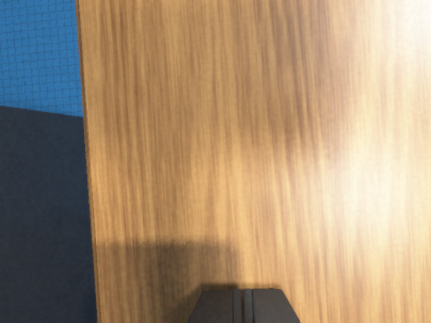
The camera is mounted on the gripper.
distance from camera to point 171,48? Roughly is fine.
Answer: 12 centimetres
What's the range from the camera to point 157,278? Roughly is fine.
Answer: 12 centimetres
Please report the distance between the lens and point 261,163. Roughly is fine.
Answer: 12 centimetres
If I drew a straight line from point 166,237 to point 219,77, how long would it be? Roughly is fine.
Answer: 4 centimetres
